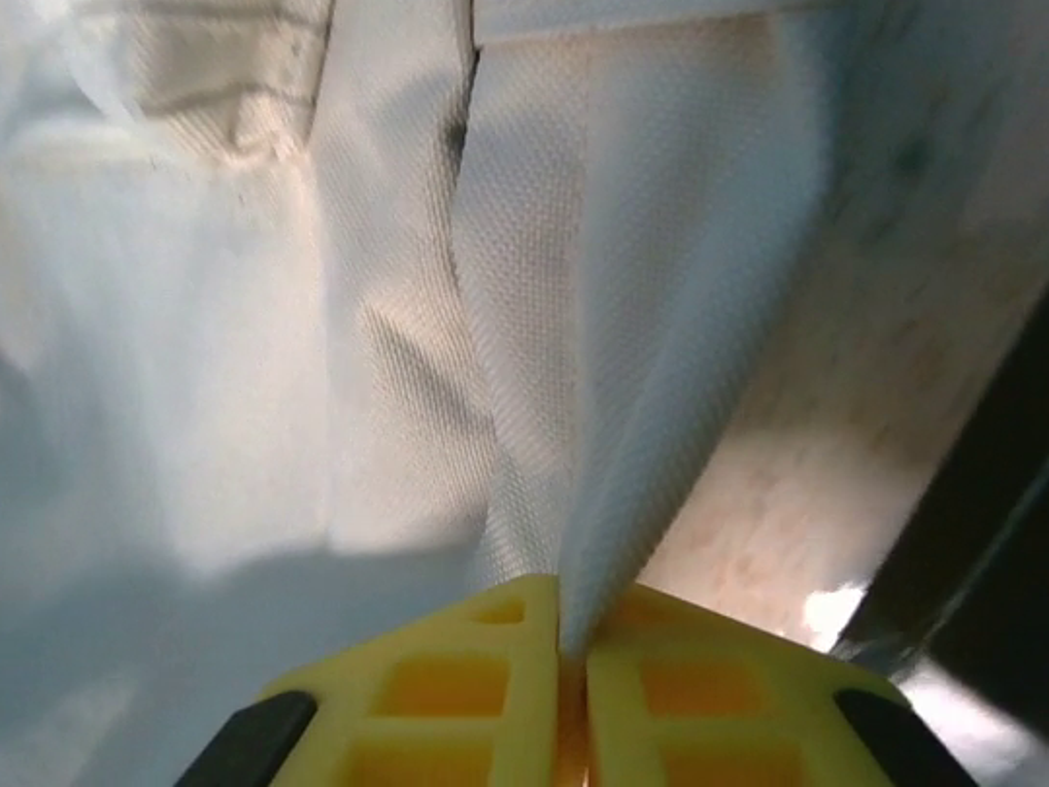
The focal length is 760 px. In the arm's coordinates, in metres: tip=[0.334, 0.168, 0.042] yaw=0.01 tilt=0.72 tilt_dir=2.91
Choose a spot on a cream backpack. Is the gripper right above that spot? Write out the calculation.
Cream backpack: at (577, 341)
Where the gripper would land: (708, 505)
Offset right in the image ≈ -0.008 m
Offset up in the image ≈ 0.031 m
Image right, in the arm's axes = (cos(yaw), sin(yaw)) = (cos(0.01), sin(0.01)) = (1.000, 0.010)
Image up, in the arm's axes = (-sin(yaw), cos(yaw)) = (-0.010, 1.000)
Move = offset right × image right + offset up × image up = -0.008 × (1.000, 0.010) + 0.031 × (-0.010, 1.000) = (-0.008, 0.031) m
New position = tip + move = (0.334, 0.168) + (-0.008, 0.031) = (0.326, 0.199) m
Distance to move = √((-0.008)² + 0.031²) = 0.032 m
Lined up (within 0.02 m)? 0.032 ≥ 0.02, so no
